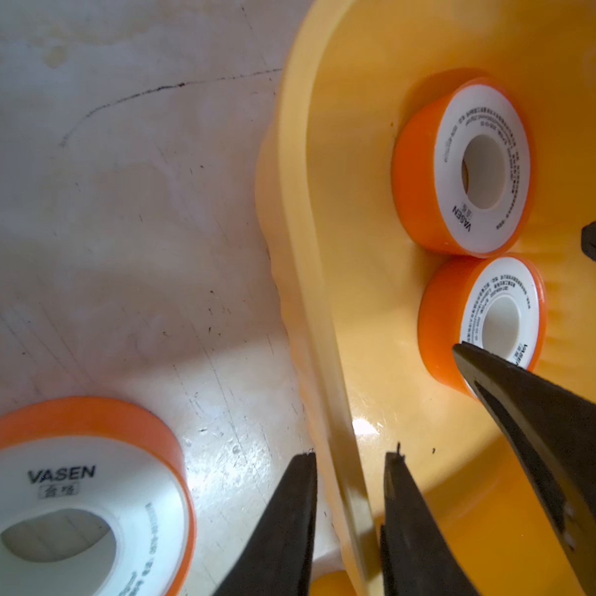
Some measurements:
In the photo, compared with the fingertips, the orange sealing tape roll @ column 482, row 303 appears higher.
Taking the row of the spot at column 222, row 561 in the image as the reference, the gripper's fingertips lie above it.
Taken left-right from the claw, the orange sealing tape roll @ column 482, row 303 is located 65 millimetres to the right.
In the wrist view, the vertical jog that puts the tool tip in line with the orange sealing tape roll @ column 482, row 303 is 13 millimetres up.
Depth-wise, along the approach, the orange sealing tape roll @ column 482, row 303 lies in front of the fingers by 71 millimetres.
